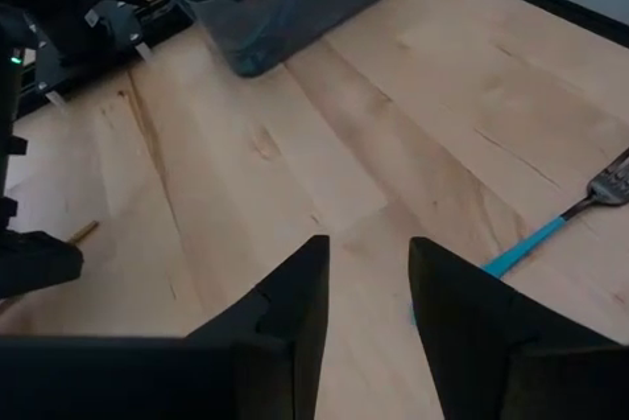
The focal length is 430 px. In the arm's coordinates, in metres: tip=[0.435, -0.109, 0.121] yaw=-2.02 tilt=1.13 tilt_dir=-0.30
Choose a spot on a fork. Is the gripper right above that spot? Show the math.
Fork: at (627, 177)
Spot straight below the gripper: (438, 403)
Offset right in the picture ≈ 0.120 m
Offset up in the picture ≈ 0.102 m
Picture right, in the arm's axes = (cos(yaw), sin(yaw)) = (cos(-2.02), sin(-2.02)) = (-0.434, -0.901)
Picture up, in the arm's axes = (-sin(yaw), cos(yaw)) = (0.901, -0.434)
Move = offset right × picture right + offset up × picture up = 0.120 × (-0.434, -0.901) + 0.102 × (0.901, -0.434) = (0.040, -0.152) m
New position = tip + move = (0.435, -0.109) + (0.040, -0.152) = (0.475, -0.261) m
Distance to move = √(0.040² + (-0.152)²) = 0.157 m
Lined up (within 0.02 m)? 0.157 ≥ 0.02, so no
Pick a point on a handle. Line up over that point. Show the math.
Handle: at (509, 259)
Spot straight below the gripper: (438, 403)
Offset right in the picture ≈ 0.049 m
Offset up in the picture ≈ 0.065 m
Picture right, in the arm's axes = (cos(yaw), sin(yaw)) = (cos(-2.02), sin(-2.02)) = (-0.434, -0.901)
Picture up, in the arm's axes = (-sin(yaw), cos(yaw)) = (0.901, -0.434)
Move = offset right × picture right + offset up × picture up = 0.049 × (-0.434, -0.901) + 0.065 × (0.901, -0.434) = (0.037, -0.072) m
New position = tip + move = (0.435, -0.109) + (0.037, -0.072) = (0.472, -0.181) m
Distance to move = √(0.037² + (-0.072)²) = 0.081 m
Lined up before the move (within 0.02 m)? 0.081 ≥ 0.02, so no
